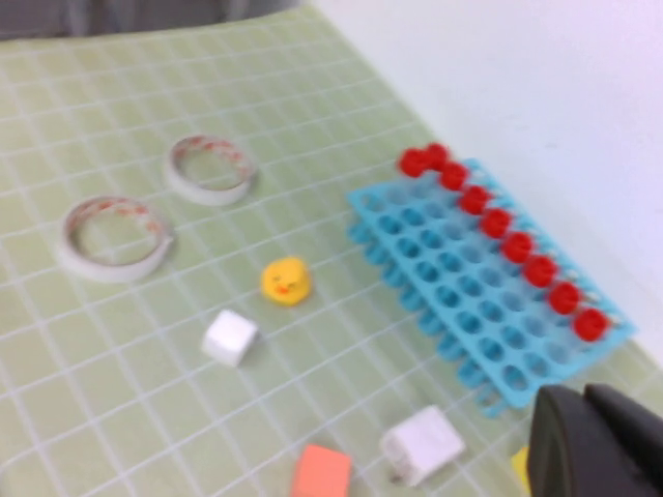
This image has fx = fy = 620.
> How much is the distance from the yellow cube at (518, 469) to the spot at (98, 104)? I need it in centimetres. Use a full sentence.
Going straight from the yellow cube at (518, 469) to the spot at (98, 104) covers 57.8 centimetres.
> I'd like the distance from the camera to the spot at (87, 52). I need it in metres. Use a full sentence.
The spot at (87, 52) has a depth from the camera of 0.760 metres.
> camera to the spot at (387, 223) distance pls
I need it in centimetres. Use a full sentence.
The spot at (387, 223) sits 65.5 centimetres from the camera.
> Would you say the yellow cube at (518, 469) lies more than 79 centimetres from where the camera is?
no
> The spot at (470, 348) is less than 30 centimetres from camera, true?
no
